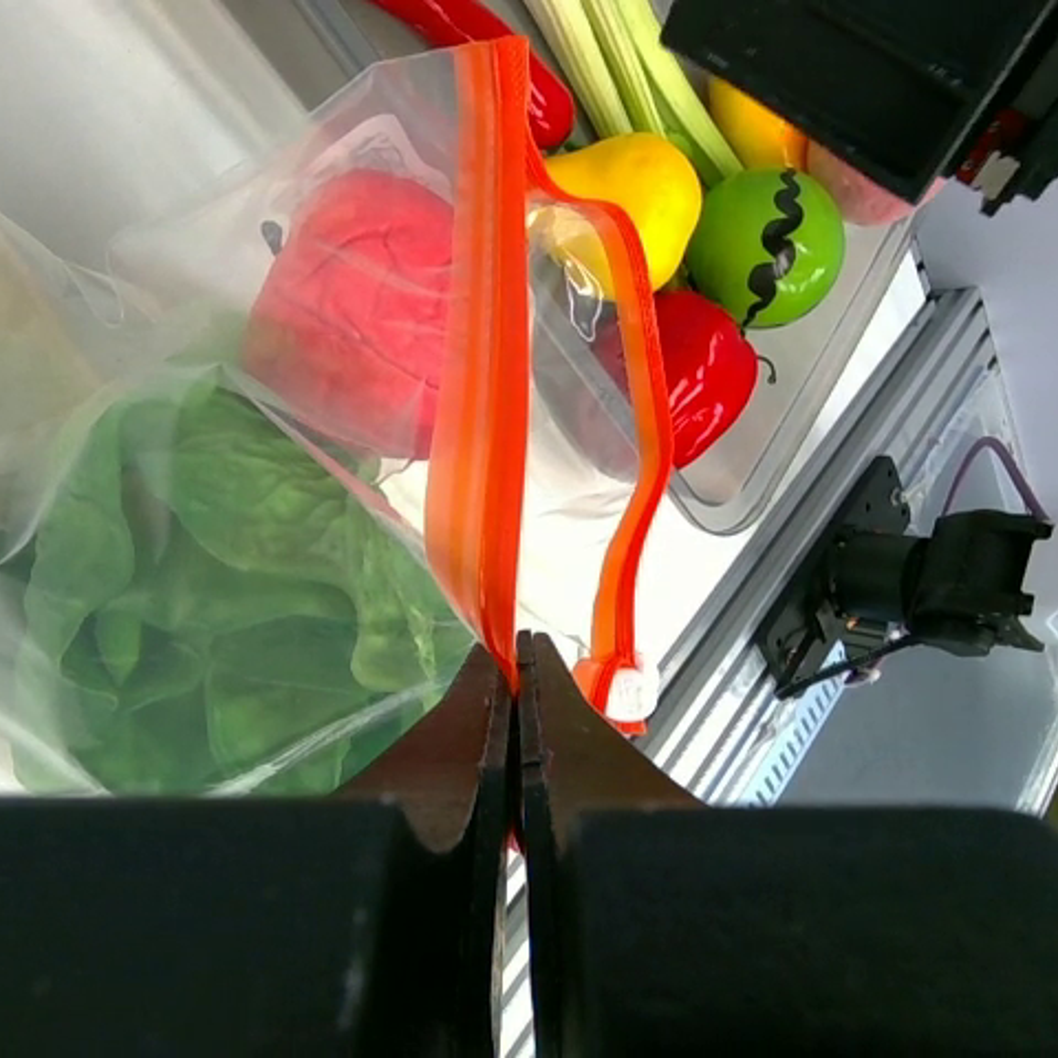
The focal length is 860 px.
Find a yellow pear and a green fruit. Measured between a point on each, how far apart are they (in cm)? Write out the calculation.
Yellow pear: pixel (633, 170), depth ≈ 38.5 cm
Green fruit: pixel (765, 243), depth ≈ 42.5 cm
Offset across the image ≈ 7.3 cm
Depth offset = 42.5 − 38.5 = 4.0 cm
Straight-line distance = √(offset across the image² + depth offset²) = √(7.3² + 4.0²) = 8.3 cm
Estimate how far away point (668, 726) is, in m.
0.535
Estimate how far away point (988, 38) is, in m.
0.185
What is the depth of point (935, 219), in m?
0.725
